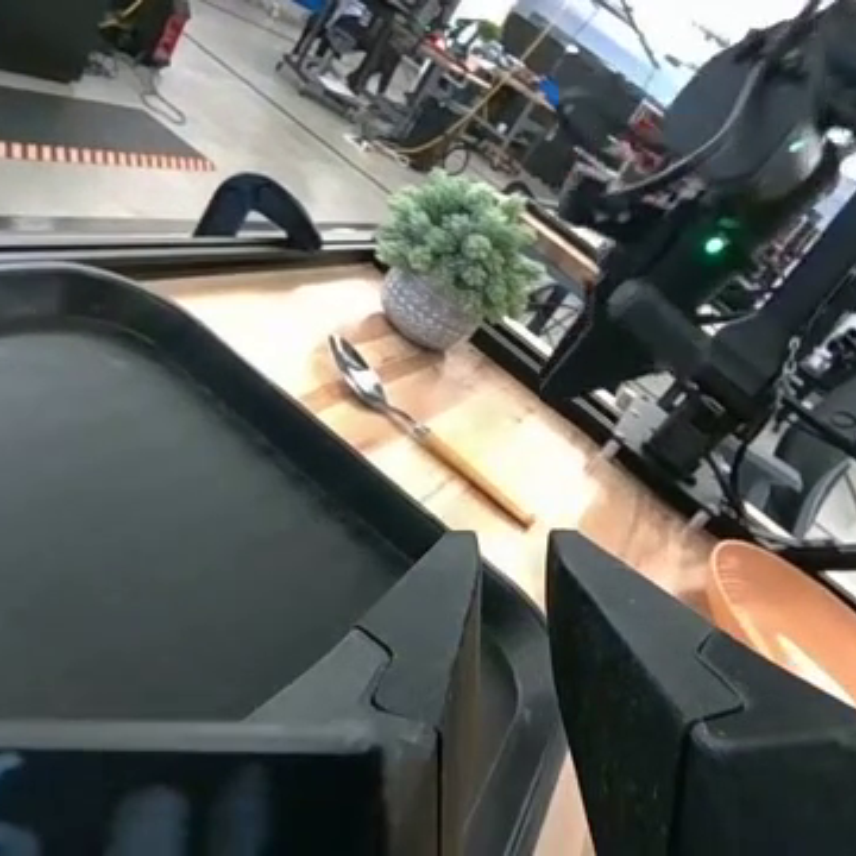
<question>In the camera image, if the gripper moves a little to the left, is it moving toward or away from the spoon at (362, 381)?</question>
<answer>toward</answer>
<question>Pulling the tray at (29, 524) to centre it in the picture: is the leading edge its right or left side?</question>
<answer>right</answer>
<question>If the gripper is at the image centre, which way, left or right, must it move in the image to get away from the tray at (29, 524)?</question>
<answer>right</answer>
